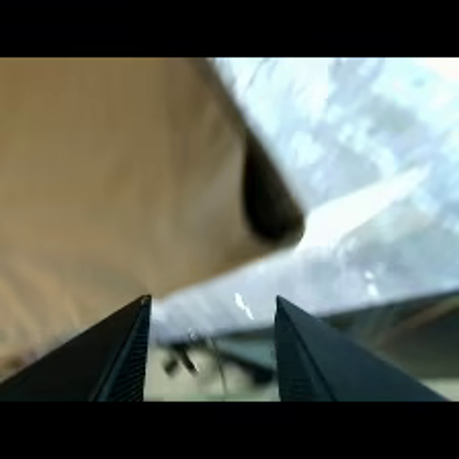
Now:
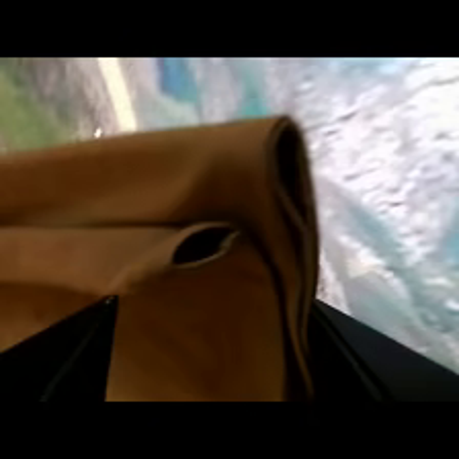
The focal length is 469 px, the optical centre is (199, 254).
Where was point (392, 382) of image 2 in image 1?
on the gripper
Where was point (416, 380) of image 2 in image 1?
on the gripper
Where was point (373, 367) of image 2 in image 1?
on the gripper
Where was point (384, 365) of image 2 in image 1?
on the gripper
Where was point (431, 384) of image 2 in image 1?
on the gripper
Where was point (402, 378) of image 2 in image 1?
on the gripper
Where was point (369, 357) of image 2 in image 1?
on the gripper
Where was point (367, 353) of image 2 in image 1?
on the gripper
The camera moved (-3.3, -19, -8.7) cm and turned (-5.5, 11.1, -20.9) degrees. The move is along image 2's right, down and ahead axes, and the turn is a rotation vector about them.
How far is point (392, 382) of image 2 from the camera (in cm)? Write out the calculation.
Same point in image 1: it moves with the camera, so can't triangulate
Depth by eye ≈ 10.8 cm
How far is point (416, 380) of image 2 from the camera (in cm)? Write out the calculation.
Same point in image 1: it moves with the camera, so can't triangulate
Depth by eye ≈ 10.7 cm
